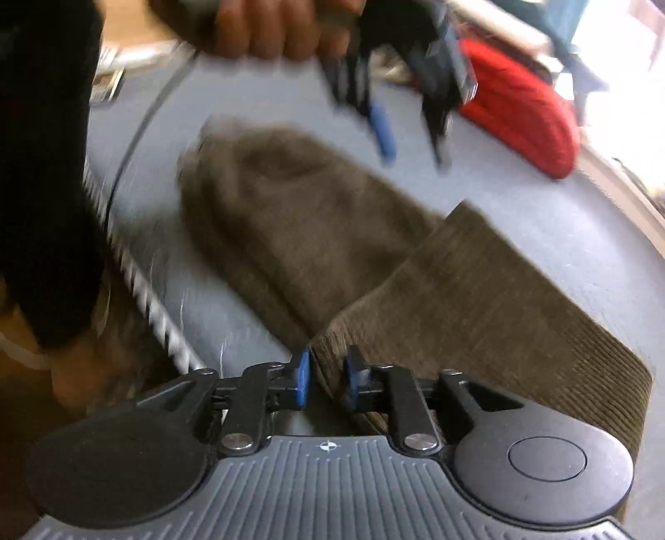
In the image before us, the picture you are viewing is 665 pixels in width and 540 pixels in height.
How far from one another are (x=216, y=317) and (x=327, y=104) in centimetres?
51.8

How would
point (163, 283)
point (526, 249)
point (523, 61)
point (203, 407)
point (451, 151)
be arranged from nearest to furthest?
point (203, 407) → point (163, 283) → point (526, 249) → point (451, 151) → point (523, 61)

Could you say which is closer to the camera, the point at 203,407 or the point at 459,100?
the point at 203,407

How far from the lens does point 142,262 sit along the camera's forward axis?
8.51 inches

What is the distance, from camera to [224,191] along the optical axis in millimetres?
248

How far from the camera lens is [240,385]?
8.4cm

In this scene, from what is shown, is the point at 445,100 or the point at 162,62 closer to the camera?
the point at 445,100

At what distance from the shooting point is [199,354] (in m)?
0.184

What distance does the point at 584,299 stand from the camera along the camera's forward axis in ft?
1.130

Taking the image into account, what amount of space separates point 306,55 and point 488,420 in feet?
0.719

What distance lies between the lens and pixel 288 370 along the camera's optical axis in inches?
3.97

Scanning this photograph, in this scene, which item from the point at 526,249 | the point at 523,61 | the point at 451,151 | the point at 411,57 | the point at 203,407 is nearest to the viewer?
the point at 203,407

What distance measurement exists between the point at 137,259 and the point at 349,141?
1.156 ft

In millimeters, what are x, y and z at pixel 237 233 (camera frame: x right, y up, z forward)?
(-76, 38, 240)

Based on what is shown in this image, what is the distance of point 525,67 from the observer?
661 mm

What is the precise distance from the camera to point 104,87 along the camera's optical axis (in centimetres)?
43.6

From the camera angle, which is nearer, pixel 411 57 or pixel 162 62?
pixel 411 57

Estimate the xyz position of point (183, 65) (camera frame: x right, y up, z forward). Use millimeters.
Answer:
(-392, 571, 609)

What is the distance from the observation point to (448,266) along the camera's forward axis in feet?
0.704

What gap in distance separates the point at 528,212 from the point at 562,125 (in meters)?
0.451

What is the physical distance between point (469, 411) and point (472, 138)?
79.1 cm

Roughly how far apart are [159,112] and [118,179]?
0.225 m

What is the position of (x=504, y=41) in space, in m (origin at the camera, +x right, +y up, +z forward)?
(0.556, 0.770, 0.660)
